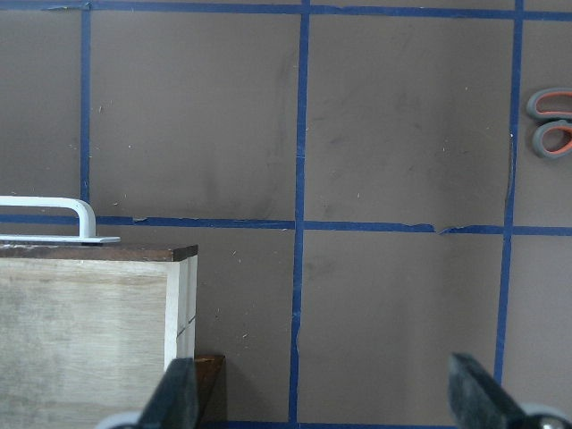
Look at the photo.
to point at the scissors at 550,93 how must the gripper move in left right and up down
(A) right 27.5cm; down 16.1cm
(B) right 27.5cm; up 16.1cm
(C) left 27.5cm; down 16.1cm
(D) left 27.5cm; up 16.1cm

(B)

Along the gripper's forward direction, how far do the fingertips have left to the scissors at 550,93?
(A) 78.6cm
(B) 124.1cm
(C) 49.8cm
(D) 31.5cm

(D)

